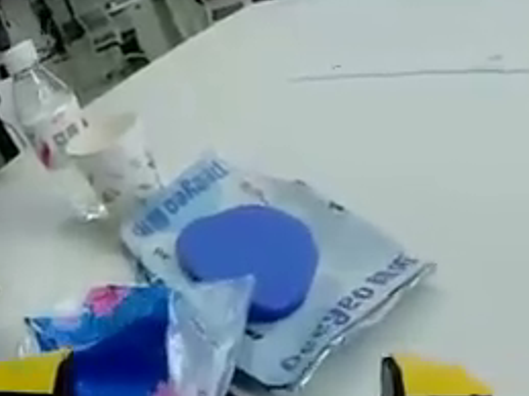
Question: Compared with the blue plastic packet at (x=152, y=348), does the white paper cup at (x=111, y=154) need the focus ring turned more toward infinity?
Answer: yes

Question: To get the white paper cup out of the picture by the longest sideways route, do I slide it right or left?
Answer: right

Question: Suppose the wrist-camera picture is spun 180 degrees. Of the blue plastic packet at (x=152, y=348) or the white paper cup, which ends up closer to the image's bottom?
Answer: the white paper cup

Question: Suppose the white paper cup and the blue plastic packet at (x=152, y=348) were aligned directly in front of the lens, one behind the other. Which would hide the other, the white paper cup or the blue plastic packet at (x=152, y=348)?
Answer: the blue plastic packet

Question: If this photo were rotated 180 degrees, which side would the blue plastic packet at (x=152, y=348) be on, right or left?
Answer: right

